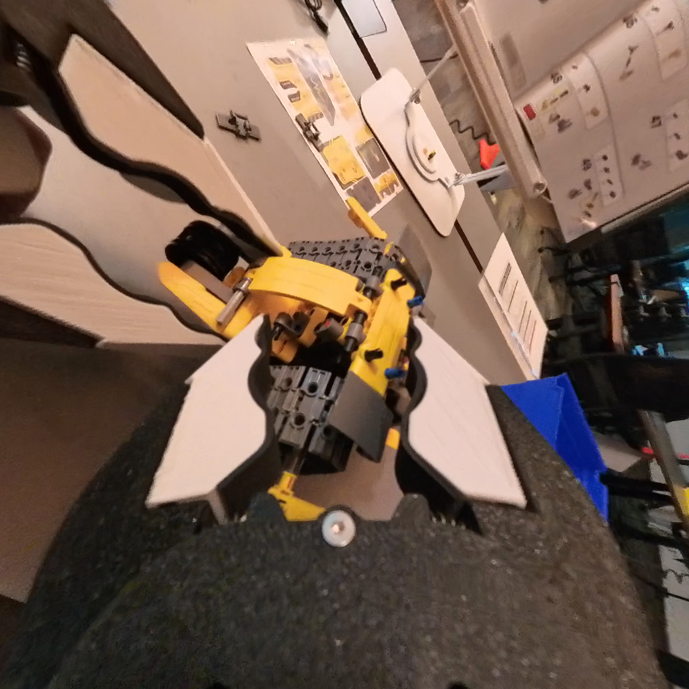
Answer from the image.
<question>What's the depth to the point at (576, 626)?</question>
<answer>I'd say 4.1 cm.</answer>
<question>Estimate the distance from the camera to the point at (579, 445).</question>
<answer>Approximately 46.9 cm.</answer>
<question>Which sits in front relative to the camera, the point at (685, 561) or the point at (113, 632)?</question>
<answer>The point at (113, 632) is nearer.</answer>
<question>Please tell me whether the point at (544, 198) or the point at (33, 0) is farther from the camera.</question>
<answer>The point at (544, 198), by depth.</answer>
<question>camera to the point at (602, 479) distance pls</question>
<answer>304.6 cm, roughly.</answer>
